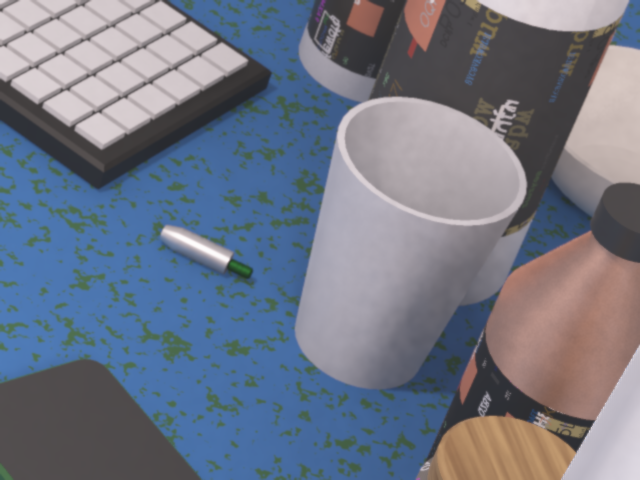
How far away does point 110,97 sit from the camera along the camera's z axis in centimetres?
123.8

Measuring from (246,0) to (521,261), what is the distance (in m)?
0.208

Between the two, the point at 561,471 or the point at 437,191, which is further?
the point at 437,191

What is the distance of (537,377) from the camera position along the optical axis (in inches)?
39.71

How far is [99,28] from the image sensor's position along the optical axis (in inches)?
50.31

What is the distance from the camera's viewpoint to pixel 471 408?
1.040 metres

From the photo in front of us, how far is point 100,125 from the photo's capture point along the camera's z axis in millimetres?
1220

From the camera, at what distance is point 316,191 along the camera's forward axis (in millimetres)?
1258

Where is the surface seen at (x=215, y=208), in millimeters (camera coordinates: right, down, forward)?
(-47, -14, 1227)

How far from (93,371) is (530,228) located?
0.873 ft

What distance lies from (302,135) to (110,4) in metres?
0.110

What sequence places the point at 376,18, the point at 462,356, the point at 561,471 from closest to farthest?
the point at 561,471 < the point at 462,356 < the point at 376,18

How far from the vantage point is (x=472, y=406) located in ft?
3.410

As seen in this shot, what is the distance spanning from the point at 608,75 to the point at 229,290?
0.263 meters

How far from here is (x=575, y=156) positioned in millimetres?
1261

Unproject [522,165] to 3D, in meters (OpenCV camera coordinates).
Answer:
(0.087, -0.032, 1.176)

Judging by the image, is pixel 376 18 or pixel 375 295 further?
pixel 376 18
